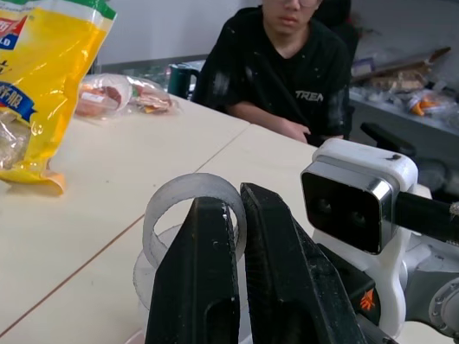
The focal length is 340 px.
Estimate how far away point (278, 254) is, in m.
0.066
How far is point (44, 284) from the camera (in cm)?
30.5
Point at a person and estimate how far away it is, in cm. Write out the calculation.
Position in the image: (294, 58)
Edge pixels: (210, 51), (349, 54)
Apparent size = √((349 - 210)² + (54 - 51)²) = 139 px
Physical size ≈ 41.0 cm
Depth = focal length · physical size / apparent size = 340 · 41.0 / 139 = 100.3 cm
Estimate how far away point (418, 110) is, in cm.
133.0
